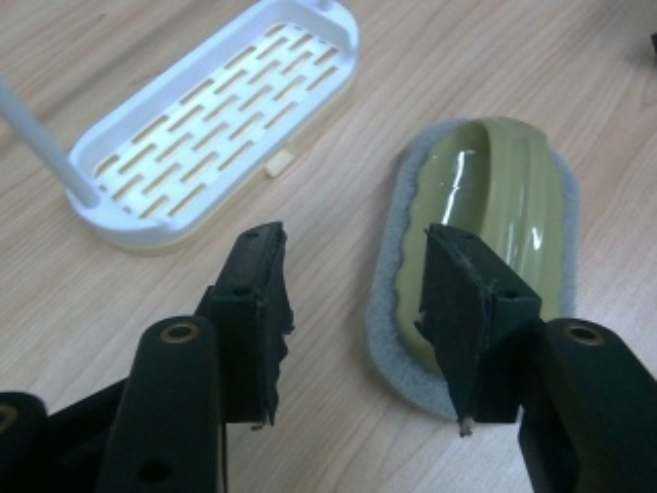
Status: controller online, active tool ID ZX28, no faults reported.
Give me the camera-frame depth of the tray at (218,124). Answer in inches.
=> approx. 9 in
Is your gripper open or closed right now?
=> It's open.
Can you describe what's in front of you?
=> A light wood-grain surface holds a white, basket-like tray with a handle at the upper left and a green-handled scrubber with a grey pad on the right. My two dark gripper fingers reach in from the bottom of the view, with the right one overlapping the scrubber.
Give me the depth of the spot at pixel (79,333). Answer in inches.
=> approx. 7 in
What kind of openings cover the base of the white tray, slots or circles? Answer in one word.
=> Slots
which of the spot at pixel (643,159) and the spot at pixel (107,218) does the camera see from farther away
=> the spot at pixel (643,159)
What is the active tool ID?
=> ZX28
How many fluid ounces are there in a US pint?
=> There are 16 US fluid ounces in a US pint.
